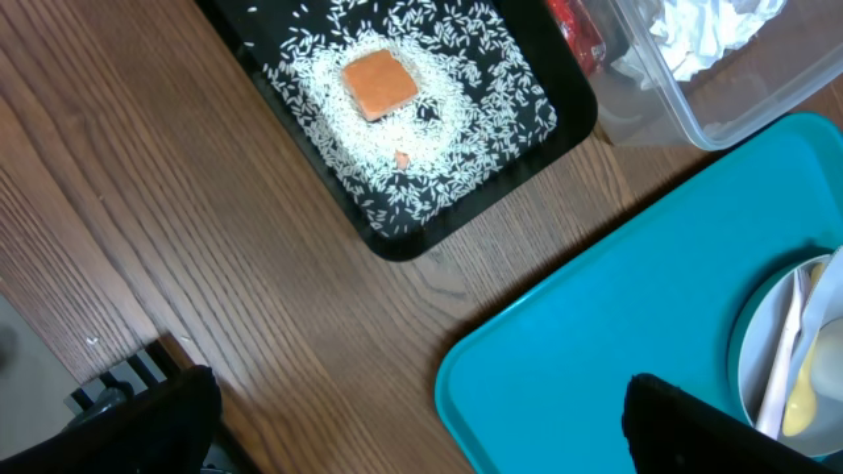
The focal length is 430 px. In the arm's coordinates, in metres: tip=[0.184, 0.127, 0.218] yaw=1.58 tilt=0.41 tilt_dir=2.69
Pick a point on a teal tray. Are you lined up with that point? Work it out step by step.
Teal tray: at (630, 314)
Spot straight below the gripper: (363, 254)
Error right in the image ≈ 0.223 m
Error up in the image ≈ -0.052 m
Image right, in the arm's axes = (cos(yaw), sin(yaw)) = (cos(1.58), sin(1.58)) = (-0.009, 1.000)
Image up, in the arm's axes = (-sin(yaw), cos(yaw)) = (-1.000, -0.009)
Move = error right * image right + error up * image up = 0.223 * (-0.009, 1.000) + (-0.052) * (-1.000, -0.009) = (0.050, 0.223) m
Goal = tip + move = (0.184, 0.127) + (0.050, 0.223) = (0.234, 0.350) m
Distance to move = sqrt(0.050^2 + 0.223^2) = 0.229 m
Lined up (within 0.02 m)? 0.229 >= 0.02, so no
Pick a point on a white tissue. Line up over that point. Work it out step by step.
White tissue: at (698, 26)
Spot straight below the gripper: (363, 254)
Error right in the image ≈ 0.229 m
Error up in the image ≈ 0.164 m
Image right, in the arm's axes = (cos(yaw), sin(yaw)) = (cos(1.58), sin(1.58)) = (-0.009, 1.000)
Image up, in the arm's axes = (-sin(yaw), cos(yaw)) = (-1.000, -0.009)
Move = error right * image right + error up * image up = 0.229 * (-0.009, 1.000) + 0.164 * (-1.000, -0.009) = (-0.166, 0.228) m
Goal = tip + move = (0.184, 0.127) + (-0.166, 0.228) = (0.018, 0.355) m
Distance to move = sqrt((-0.166)^2 + 0.228^2) = 0.282 m
Lined up to begin with (within 0.02 m)? 0.282 >= 0.02, so no
